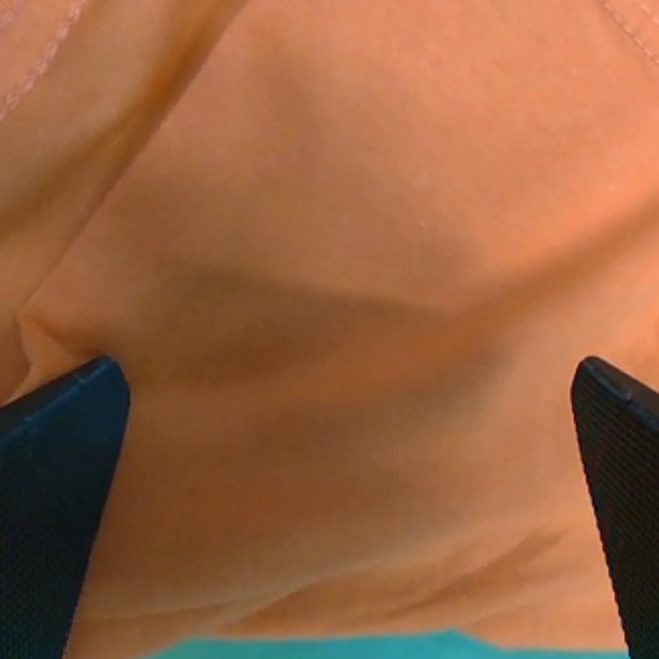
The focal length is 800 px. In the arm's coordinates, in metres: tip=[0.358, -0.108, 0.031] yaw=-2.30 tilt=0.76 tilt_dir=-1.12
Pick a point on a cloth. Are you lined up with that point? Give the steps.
Cloth: at (337, 106)
Where the gripper would land if lowered vertically: (317, 353)
Gap right in the picture ≈ 0.004 m
Gap up in the picture ≈ 0.051 m
Picture right, in the arm's axes = (cos(yaw), sin(yaw)) = (cos(-2.30), sin(-2.30)) = (-0.666, -0.746)
Picture up, in the arm's axes = (-sin(yaw), cos(yaw)) = (0.746, -0.666)
Move = gap right × picture right + gap up × picture up = 0.004 × (-0.666, -0.746) + 0.051 × (0.746, -0.666) = (0.035, -0.037) m
Goal = tip + move = (0.358, -0.108) + (0.035, -0.037) = (0.393, -0.145) m
Length of the move = √(0.035² + (-0.037)²) = 0.051 m
Lined up (within 0.02 m)? 0.051 ≥ 0.02, so no
